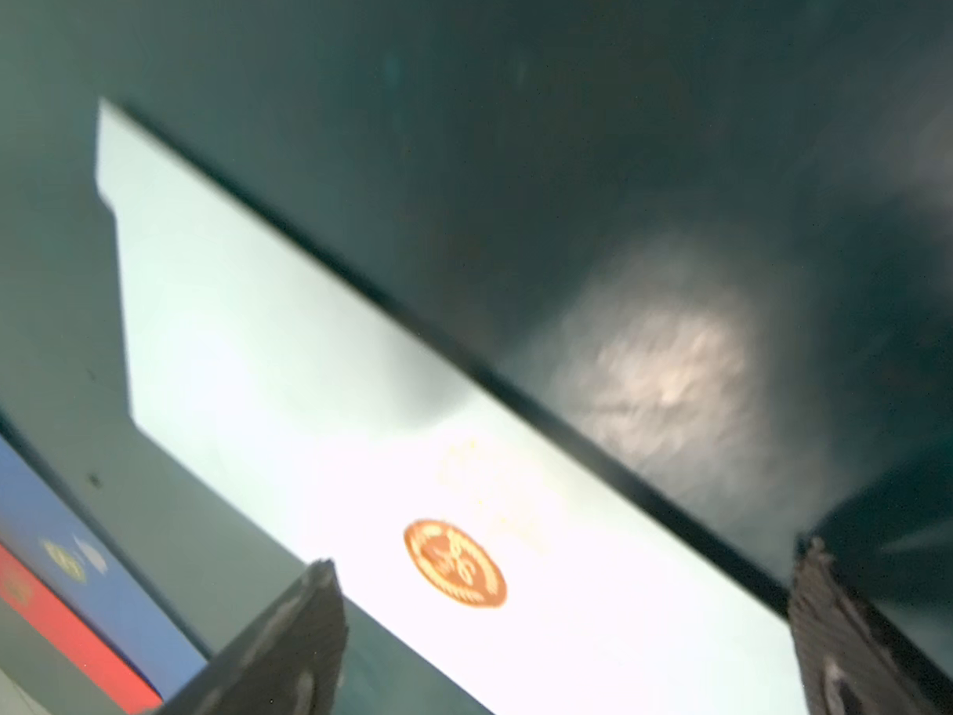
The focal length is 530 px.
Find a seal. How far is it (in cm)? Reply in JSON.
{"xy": [454, 564], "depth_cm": 13.9}
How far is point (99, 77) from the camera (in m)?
0.111
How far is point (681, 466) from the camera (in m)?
0.096
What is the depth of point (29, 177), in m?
0.138
